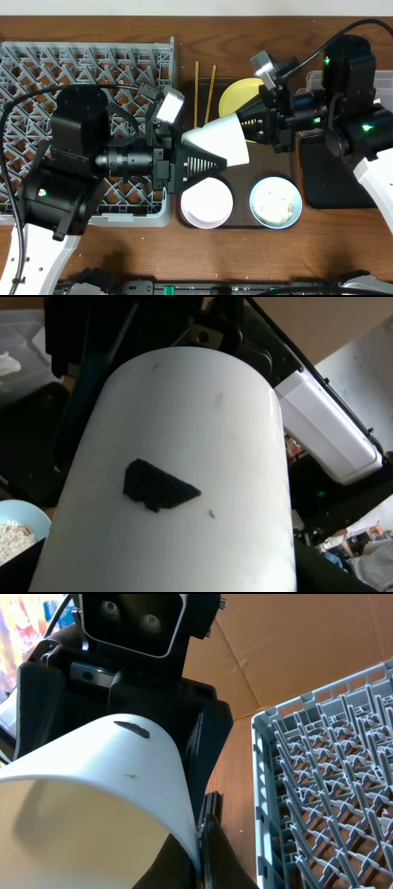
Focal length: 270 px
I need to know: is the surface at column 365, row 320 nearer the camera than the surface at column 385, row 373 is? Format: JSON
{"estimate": true}
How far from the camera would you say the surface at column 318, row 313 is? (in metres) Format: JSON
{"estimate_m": 0.711}
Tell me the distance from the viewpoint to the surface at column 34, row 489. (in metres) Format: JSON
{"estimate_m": 0.445}
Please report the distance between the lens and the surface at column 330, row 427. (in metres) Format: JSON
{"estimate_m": 0.272}
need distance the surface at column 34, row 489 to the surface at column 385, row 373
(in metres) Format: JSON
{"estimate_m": 3.430}
